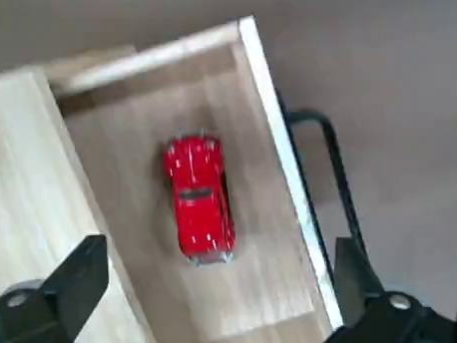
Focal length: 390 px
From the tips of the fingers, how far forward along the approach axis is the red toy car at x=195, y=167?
Approximately 13.3 cm.
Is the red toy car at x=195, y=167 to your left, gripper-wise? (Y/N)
Y.
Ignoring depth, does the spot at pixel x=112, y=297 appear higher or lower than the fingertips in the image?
Lower.
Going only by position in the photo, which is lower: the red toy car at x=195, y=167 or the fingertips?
The fingertips.
